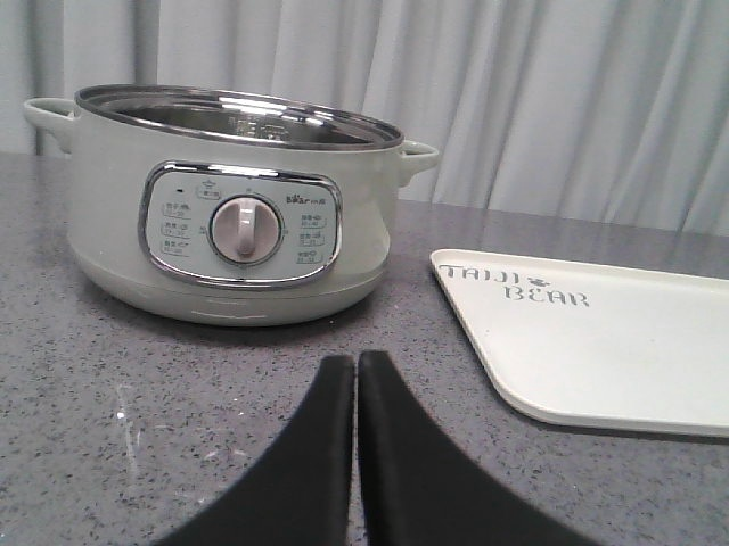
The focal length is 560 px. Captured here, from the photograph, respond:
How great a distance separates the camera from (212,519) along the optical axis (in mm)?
63

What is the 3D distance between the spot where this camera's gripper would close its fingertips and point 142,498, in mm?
168

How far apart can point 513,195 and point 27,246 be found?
61.1 cm

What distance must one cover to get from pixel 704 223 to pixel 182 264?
0.825m

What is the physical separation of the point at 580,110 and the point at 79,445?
724mm

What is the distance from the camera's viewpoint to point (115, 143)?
0.329 m

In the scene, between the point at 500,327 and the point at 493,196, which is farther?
the point at 493,196

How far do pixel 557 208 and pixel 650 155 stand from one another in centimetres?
14.6

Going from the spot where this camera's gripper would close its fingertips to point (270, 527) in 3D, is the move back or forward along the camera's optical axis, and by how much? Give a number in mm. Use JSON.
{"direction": "back", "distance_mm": 60}

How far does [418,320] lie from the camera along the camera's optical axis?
43.7 centimetres

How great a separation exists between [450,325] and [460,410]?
10.9cm

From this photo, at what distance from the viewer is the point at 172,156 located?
317mm

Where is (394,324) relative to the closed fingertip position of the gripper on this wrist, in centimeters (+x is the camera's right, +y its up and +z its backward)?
(3.2, -2.7, -30.5)

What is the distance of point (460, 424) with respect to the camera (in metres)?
0.321

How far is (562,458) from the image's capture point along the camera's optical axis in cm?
30.6

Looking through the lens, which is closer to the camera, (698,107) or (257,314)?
(257,314)

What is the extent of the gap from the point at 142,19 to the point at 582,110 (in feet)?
1.920

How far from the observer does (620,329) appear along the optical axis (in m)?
0.466

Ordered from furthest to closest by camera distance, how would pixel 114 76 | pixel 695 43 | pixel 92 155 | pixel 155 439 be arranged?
1. pixel 695 43
2. pixel 114 76
3. pixel 92 155
4. pixel 155 439

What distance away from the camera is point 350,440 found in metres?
0.086

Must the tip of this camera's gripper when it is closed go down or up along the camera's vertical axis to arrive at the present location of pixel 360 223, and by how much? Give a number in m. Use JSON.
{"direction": "up", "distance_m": 0.047}

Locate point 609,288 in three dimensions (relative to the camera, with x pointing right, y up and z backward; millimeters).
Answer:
(251, -38, -553)

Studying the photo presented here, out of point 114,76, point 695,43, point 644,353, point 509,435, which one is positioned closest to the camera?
point 509,435

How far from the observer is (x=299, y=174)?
0.329 metres

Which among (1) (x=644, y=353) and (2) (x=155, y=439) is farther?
(1) (x=644, y=353)

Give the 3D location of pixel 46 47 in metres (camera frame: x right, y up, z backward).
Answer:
(-0.385, 0.255, -0.714)

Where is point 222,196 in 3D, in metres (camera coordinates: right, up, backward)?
(-0.073, 0.030, -0.318)
